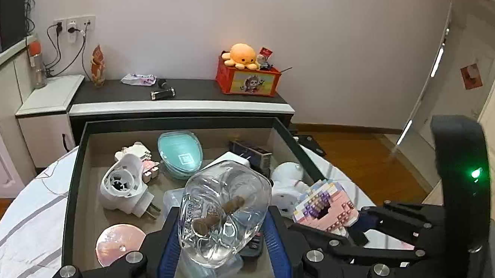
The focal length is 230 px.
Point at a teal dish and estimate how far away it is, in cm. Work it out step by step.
Position in the image: (180, 156)
Edge pixels: (161, 160), (202, 148)
Apparent size = sqrt((202 - 161)^2 + (160 - 148)^2) = 43 px
Actual size ≈ 5.5 cm
Depth = focal length * actual size / apparent size = 230 * 5.5 / 43 = 29.4 cm
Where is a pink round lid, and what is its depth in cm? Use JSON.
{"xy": [118, 241], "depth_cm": 15.7}
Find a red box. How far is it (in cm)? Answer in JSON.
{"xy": [247, 81], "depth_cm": 123.1}
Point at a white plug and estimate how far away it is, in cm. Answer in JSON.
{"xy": [126, 184], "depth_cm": 22.1}
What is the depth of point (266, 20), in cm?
122.6
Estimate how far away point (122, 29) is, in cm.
103.4
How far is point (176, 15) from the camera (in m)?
1.08
